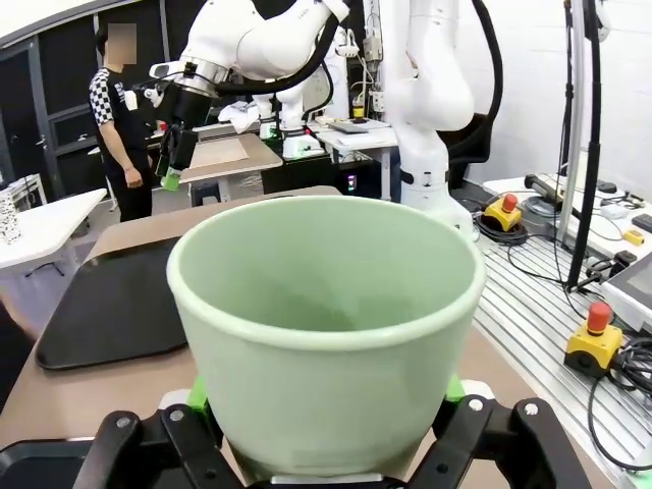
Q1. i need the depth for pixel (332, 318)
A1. 0.141 meters

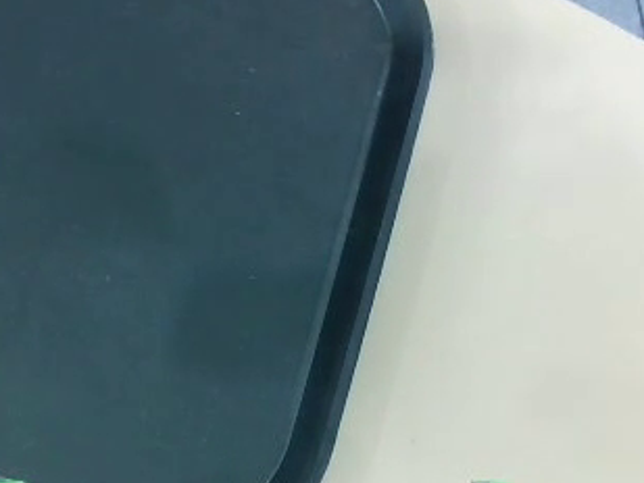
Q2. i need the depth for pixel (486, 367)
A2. 0.300 meters

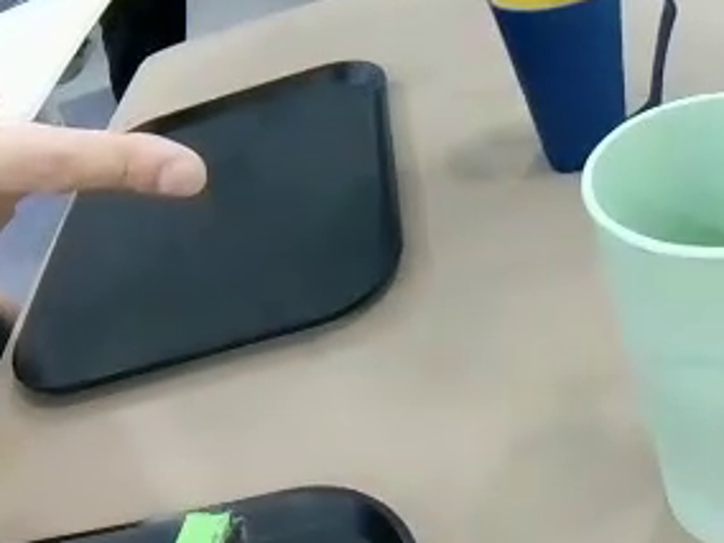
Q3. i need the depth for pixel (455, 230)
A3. 0.557 meters

